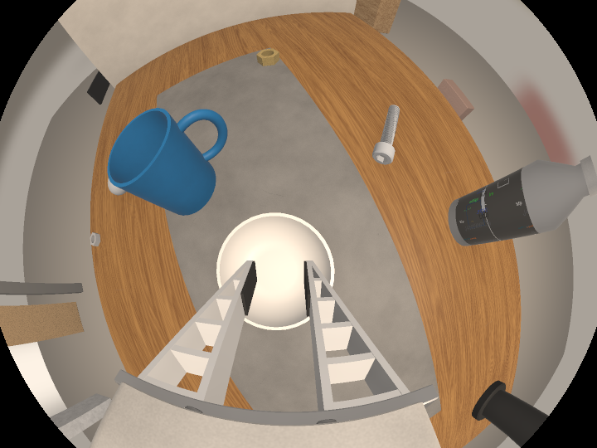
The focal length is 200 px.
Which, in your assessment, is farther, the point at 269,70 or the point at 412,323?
the point at 269,70

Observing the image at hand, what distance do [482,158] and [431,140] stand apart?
0.415 ft

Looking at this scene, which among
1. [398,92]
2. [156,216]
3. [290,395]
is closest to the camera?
[290,395]

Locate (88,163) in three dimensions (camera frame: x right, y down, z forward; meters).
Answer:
(-1.909, -0.553, 0.976)

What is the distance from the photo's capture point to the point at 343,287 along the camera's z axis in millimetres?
186

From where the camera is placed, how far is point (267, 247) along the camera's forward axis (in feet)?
0.62

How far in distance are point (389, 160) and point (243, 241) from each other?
177mm

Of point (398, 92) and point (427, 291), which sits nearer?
point (427, 291)

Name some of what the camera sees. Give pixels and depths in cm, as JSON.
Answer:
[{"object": "bolt", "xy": [387, 138], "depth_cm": 19.6}, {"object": "mug", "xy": [172, 166], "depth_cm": 12.4}, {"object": "nut", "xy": [94, 239], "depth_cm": 18.0}, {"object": "bottle", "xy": [503, 203], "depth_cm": 11.0}, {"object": "bowl", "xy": [275, 266], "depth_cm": 18.5}]

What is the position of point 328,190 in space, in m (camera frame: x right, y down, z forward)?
(0.032, -0.035, 0.204)

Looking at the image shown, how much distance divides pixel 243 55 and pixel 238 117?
170mm

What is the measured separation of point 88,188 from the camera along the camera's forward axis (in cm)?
92.9

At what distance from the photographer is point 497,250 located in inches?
7.56

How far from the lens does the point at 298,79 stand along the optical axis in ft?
0.78

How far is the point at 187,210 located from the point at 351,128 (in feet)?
0.70

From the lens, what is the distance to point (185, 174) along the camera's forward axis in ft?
0.47

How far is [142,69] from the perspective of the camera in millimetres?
264

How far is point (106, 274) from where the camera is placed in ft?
0.60
